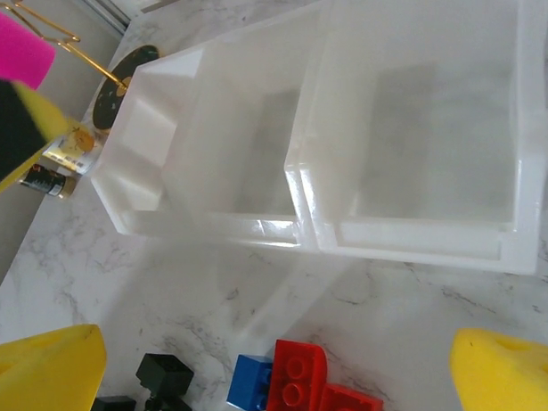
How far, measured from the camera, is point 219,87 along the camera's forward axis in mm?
321

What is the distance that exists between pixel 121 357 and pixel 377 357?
0.26 m

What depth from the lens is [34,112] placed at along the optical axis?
187 mm

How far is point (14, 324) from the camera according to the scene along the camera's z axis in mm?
482

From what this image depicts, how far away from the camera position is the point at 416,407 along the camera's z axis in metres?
0.20

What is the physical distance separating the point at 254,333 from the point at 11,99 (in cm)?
21.9

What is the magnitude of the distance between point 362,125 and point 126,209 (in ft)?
0.82

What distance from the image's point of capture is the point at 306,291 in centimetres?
26.6

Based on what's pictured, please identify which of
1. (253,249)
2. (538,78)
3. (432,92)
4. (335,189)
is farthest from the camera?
(253,249)

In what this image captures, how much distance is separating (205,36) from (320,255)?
38.4 centimetres

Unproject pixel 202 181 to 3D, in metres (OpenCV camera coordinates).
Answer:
(-0.061, -0.021, 0.302)

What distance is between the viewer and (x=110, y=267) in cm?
41.3

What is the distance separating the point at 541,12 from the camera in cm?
18.2

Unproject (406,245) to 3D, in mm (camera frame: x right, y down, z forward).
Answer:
(78, 24, 205)

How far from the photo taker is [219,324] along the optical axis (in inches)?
11.74

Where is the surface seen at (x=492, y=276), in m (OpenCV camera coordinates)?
(0.130, 0.042, 0.205)

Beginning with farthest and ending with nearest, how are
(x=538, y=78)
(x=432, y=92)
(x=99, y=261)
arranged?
1. (x=99, y=261)
2. (x=432, y=92)
3. (x=538, y=78)

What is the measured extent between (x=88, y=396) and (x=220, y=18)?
51.4 centimetres

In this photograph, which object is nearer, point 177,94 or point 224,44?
point 224,44

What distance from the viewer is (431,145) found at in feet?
0.83

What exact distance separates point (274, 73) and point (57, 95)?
0.52 meters

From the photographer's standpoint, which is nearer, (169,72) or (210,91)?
(210,91)

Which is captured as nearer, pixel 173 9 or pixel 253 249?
pixel 253 249
